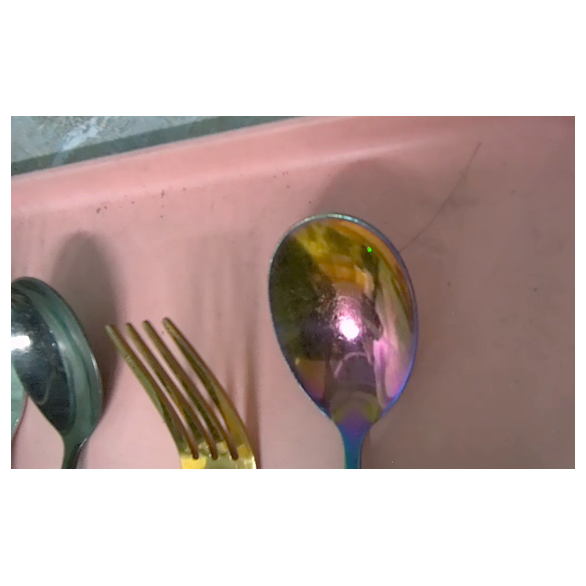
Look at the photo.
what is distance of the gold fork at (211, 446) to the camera 11.3 cm
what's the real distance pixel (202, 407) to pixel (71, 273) 6.8 cm
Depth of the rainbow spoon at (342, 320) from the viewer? 8.9 cm
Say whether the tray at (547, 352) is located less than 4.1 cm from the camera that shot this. no
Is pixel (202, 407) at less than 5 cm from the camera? no
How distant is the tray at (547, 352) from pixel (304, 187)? 7.3 cm
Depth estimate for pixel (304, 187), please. 9.9 cm
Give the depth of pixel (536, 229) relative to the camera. 7.6 cm
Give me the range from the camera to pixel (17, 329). 13.1 cm
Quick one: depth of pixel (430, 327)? 8.7 cm
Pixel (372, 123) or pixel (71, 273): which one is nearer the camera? pixel (372, 123)
